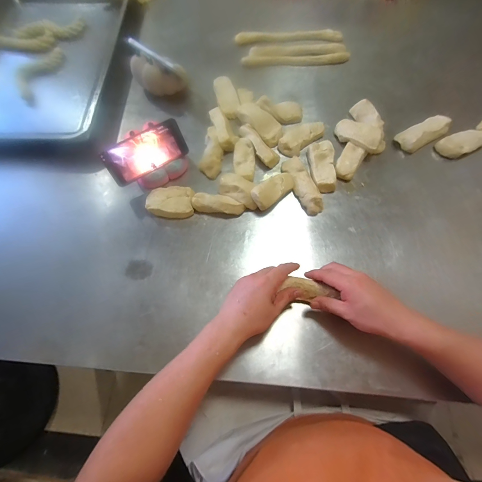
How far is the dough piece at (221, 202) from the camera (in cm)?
56.5
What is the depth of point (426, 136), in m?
0.625
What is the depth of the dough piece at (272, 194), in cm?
56.1
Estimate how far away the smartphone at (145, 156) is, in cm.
56.5
